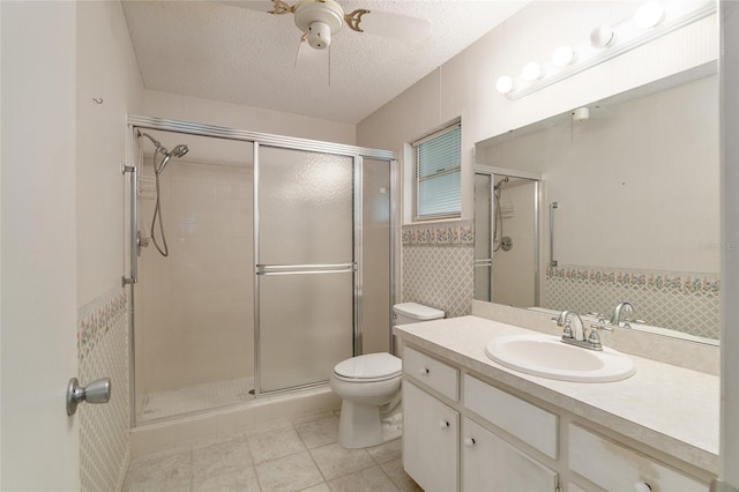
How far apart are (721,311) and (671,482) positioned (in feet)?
2.58

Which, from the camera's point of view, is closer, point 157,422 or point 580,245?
point 580,245

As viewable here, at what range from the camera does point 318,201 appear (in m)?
2.50

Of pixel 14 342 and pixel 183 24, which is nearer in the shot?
pixel 14 342

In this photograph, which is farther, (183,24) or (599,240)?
(183,24)

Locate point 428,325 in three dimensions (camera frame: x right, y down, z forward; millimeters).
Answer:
(307, 408, 1707)

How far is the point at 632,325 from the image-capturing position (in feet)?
4.25

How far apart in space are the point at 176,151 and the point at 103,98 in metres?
0.98

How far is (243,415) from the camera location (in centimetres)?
222

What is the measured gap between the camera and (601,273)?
1.41 metres

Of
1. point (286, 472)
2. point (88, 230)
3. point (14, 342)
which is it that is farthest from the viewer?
point (286, 472)

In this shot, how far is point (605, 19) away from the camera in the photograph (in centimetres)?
138

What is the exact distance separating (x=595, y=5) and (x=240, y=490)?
2.81m

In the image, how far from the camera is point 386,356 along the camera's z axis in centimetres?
230

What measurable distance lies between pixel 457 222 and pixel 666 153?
43.5 inches

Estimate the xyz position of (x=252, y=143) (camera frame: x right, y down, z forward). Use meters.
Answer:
(-0.84, -0.73, 2.36)

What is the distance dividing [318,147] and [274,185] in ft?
1.45

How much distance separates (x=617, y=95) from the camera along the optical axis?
52.7 inches

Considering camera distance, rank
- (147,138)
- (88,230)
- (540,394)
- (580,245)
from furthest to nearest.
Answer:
(147,138) → (580,245) → (88,230) → (540,394)

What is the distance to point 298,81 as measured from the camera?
251 centimetres

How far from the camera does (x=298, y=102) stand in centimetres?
287

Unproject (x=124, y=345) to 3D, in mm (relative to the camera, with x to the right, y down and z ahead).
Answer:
(-1374, 559, 1851)

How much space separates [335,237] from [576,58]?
1795mm
